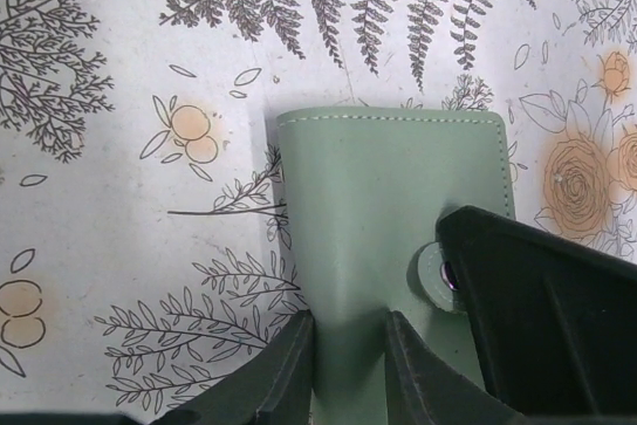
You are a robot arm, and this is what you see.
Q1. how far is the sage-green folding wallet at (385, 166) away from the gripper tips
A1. About 4.6 cm.

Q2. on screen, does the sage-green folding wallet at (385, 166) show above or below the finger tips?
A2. Above.

